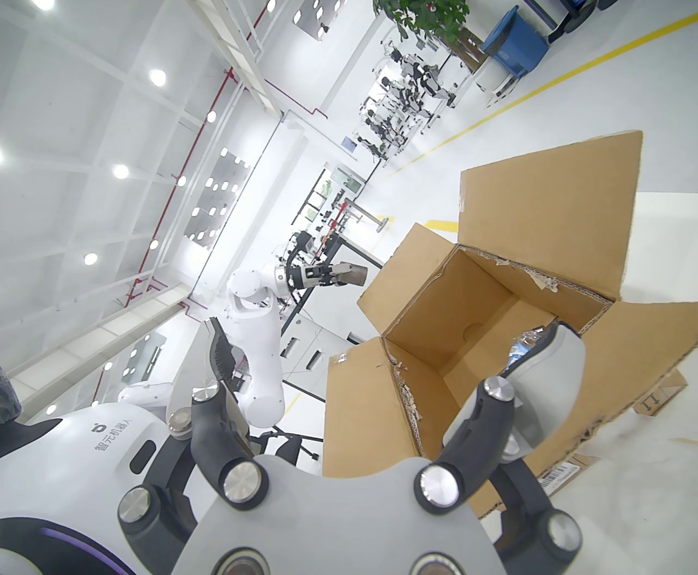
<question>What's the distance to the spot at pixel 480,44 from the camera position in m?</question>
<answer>2.62 meters</answer>
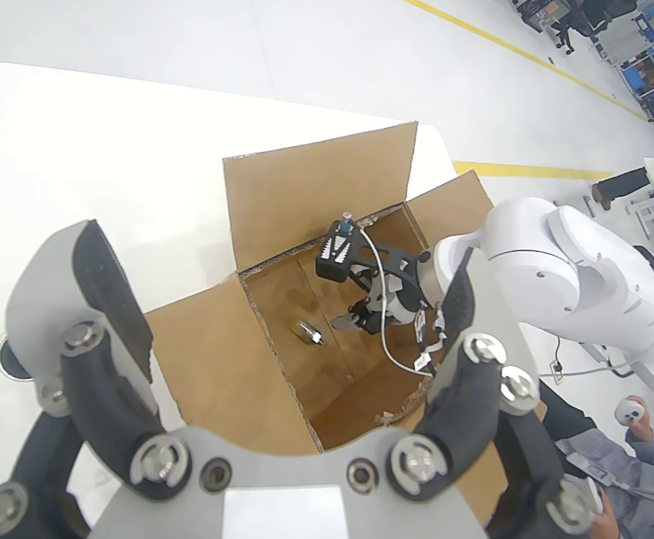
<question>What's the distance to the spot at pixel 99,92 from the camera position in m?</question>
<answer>0.47 meters</answer>
